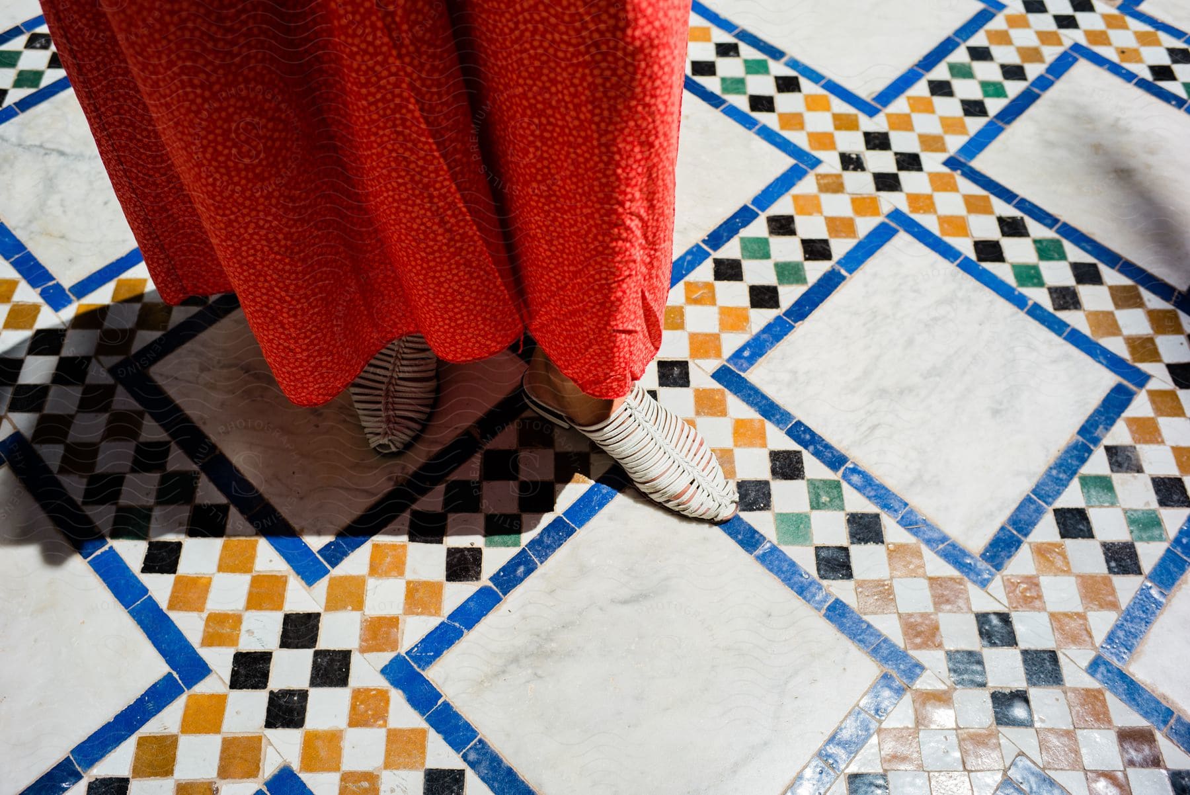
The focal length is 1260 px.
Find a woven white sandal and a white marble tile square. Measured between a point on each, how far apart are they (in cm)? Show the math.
Woven white sandal: pixel (657, 455), depth ≈ 117.5 cm
White marble tile square: pixel (934, 387), depth ≈ 128.3 cm
Offset across the image ≈ 29.5 cm
Depth offset = 128.3 - 117.5 = 10.8 cm
Straight-line distance = sqrt(offset across the image^2 + depth offset^2) = sqrt(29.5^2 + 10.8^2) = 31.4 cm
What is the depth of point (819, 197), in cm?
139.1
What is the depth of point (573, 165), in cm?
86.1
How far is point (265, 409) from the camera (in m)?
1.246
